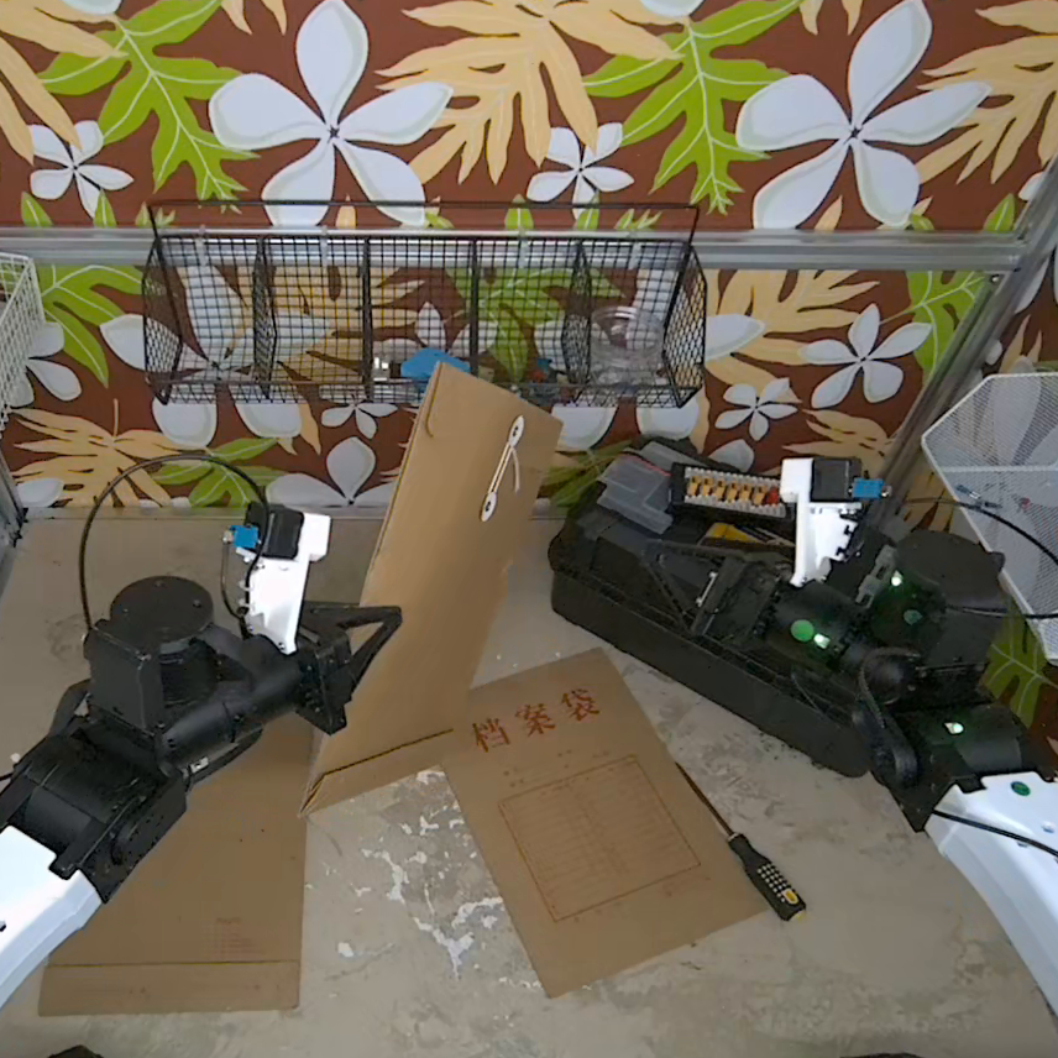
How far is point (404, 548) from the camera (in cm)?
62.5
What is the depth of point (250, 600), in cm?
57.2
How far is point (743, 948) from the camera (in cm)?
87.4
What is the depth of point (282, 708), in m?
0.583
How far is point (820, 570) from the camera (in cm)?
65.0
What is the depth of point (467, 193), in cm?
92.1
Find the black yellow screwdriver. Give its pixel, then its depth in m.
(787, 901), 0.869 m
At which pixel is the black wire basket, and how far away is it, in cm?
(372, 302), 98.5 cm
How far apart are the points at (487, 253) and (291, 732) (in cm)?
58.2
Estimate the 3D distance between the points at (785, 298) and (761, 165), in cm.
17.0
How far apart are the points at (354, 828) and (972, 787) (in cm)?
58.7
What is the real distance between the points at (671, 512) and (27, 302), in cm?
71.0
